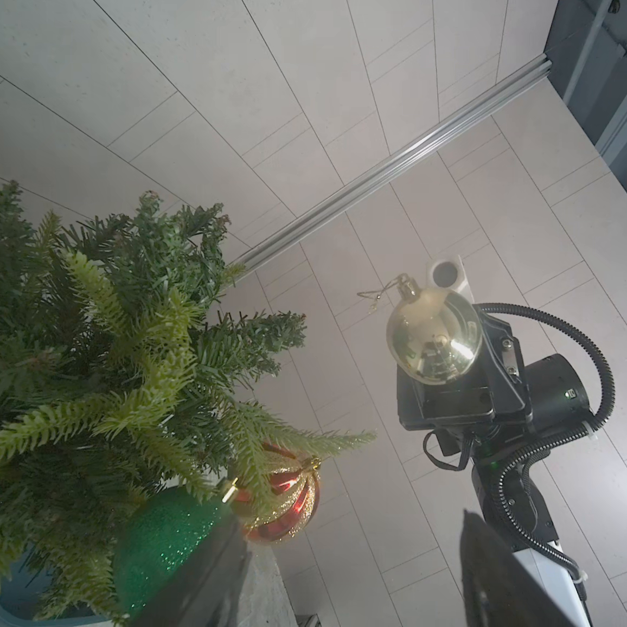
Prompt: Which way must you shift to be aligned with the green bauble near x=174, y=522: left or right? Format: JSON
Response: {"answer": "left"}

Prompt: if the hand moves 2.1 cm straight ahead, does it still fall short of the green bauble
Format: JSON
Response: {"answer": true}

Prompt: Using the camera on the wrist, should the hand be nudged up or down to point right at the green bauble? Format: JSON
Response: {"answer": "down"}

